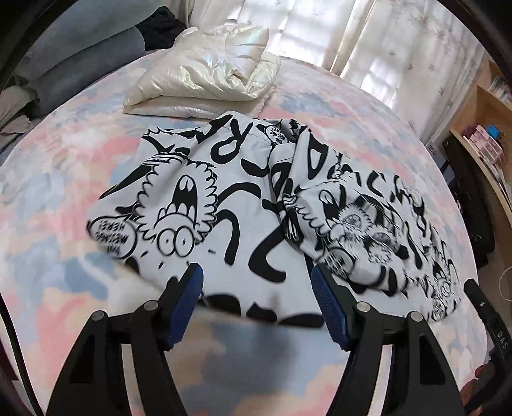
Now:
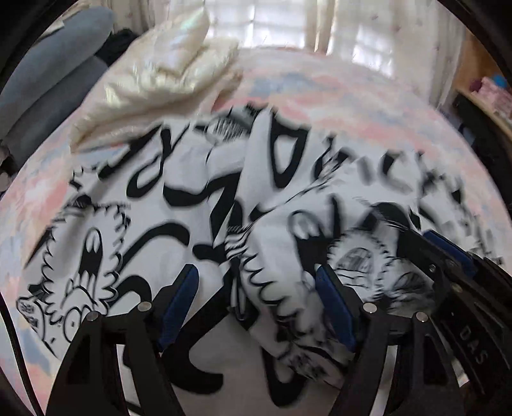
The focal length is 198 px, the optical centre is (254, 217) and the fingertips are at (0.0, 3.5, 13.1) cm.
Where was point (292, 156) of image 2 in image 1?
[318, 162]
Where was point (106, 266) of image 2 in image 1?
[205, 201]
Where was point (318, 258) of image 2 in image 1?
[333, 215]
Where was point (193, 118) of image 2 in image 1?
[253, 118]
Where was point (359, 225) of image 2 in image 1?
[354, 201]
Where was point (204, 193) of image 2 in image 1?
[267, 170]
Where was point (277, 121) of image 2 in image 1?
[313, 138]
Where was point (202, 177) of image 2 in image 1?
[267, 160]
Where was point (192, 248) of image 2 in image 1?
[261, 201]
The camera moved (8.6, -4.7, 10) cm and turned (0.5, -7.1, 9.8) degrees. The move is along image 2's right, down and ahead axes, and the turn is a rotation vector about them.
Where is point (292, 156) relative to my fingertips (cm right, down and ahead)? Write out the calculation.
Match in image 1: (318, 162)
Lens distortion: too large to triangulate
Estimated depth ≈ 17.7 cm
Right of the camera ≈ 3.5 cm
Down from the camera ≈ -5.7 cm
From the fingertips = (right, down, depth) - fingertips = (3.5, -5.7, 17.7) - (0.0, 3.5, 13.1) = (3.5, -9.2, 4.6) cm
Between the fingers? no
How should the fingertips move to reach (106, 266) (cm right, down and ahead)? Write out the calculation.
Match in image 1: (205, 201)
Lens distortion: too large to triangulate
Estimated depth ≈ 12.3 cm
Right of the camera ≈ -12.0 cm
Down from the camera ≈ 4.0 cm
From the fingertips = (right, down, depth) - fingertips = (-12.0, 4.0, 12.3) - (0.0, 3.5, 13.1) = (-12.0, 0.5, -0.8) cm
Between the fingers? no
